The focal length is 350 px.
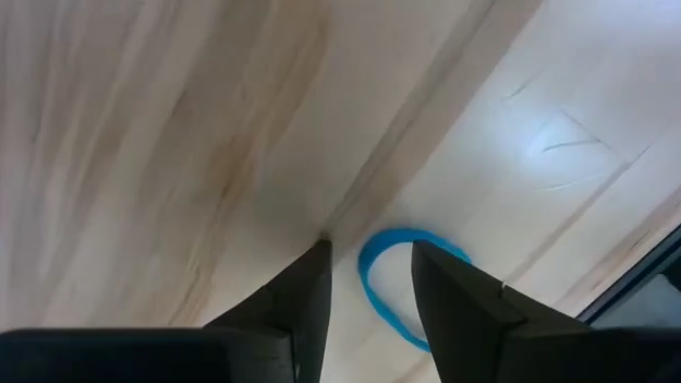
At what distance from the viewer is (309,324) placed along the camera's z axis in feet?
0.229

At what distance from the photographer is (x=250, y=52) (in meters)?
0.081

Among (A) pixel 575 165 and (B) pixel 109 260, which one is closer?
(B) pixel 109 260

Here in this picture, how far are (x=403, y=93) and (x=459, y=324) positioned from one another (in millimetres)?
60

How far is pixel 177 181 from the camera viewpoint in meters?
0.093

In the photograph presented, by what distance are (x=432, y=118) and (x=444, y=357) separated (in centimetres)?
6.4

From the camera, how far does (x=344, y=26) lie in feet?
0.275

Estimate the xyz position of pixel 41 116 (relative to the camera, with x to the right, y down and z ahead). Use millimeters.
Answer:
(-65, -16, 77)

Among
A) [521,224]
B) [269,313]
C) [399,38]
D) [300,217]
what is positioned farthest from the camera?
[521,224]

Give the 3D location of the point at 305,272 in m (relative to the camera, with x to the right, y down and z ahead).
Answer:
(-0.008, 0.018, 0.081)

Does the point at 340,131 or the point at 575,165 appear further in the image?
the point at 575,165

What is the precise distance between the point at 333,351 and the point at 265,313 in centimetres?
10.0

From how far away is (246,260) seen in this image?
0.113 metres

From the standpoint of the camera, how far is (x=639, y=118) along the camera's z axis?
0.125 m

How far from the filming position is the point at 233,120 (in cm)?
8.9

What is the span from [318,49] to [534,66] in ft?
0.213

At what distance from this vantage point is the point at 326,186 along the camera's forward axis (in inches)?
4.17

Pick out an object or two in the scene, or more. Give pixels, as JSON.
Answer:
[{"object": "blue rubber band", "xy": [376, 303]}]
